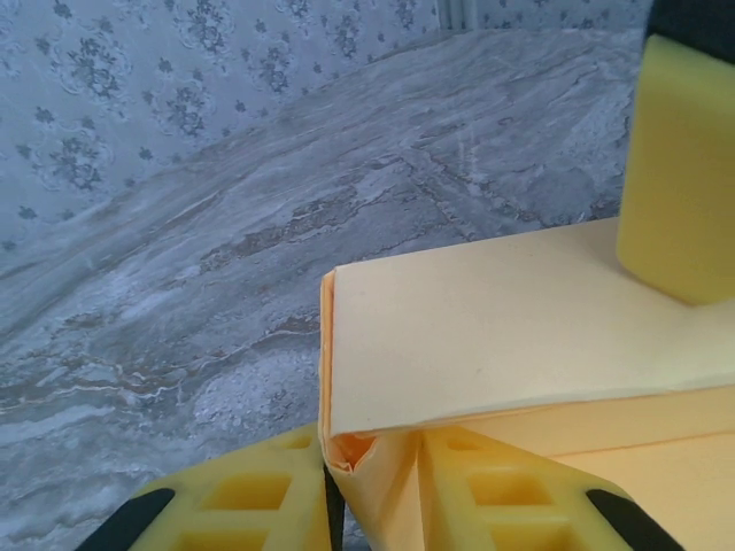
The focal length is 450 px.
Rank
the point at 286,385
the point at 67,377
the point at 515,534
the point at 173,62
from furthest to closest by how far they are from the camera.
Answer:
the point at 173,62
the point at 67,377
the point at 286,385
the point at 515,534

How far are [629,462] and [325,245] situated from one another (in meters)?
0.202

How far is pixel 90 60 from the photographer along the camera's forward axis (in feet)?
1.277

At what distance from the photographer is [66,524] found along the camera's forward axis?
17.7 cm

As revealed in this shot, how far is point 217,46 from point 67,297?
0.299 m

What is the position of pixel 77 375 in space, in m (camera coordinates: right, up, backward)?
(-0.160, -0.054, -0.242)

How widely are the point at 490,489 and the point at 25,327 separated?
12.82 inches

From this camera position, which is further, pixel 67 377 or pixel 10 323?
pixel 10 323

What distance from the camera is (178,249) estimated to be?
320mm

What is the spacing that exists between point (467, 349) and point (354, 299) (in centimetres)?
2.5

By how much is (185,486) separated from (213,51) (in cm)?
49.2

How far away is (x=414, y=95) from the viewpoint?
1.482 feet

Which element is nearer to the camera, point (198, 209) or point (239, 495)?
point (239, 495)

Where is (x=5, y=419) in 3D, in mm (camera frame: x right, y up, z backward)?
(-189, -74, -229)

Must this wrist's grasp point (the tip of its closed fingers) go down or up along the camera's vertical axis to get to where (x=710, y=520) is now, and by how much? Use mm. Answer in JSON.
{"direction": "down", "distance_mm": 33}

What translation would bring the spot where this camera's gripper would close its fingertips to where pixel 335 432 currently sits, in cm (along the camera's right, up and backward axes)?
(-0.7, 1.1, 2.3)

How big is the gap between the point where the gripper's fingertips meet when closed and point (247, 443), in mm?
114

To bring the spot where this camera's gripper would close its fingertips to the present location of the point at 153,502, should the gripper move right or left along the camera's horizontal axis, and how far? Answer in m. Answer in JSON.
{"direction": "left", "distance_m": 0.031}

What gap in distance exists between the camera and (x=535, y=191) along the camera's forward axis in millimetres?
280

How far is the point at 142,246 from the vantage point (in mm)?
336

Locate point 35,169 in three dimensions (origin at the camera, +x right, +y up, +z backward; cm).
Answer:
(-29.5, 9.3, -38.8)

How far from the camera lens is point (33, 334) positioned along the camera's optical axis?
280 mm

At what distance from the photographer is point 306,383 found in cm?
20.5

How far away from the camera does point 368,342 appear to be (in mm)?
81

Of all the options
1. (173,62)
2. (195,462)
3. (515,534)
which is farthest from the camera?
(173,62)

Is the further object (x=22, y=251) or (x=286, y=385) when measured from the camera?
(x=22, y=251)

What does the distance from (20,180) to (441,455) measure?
1.495ft
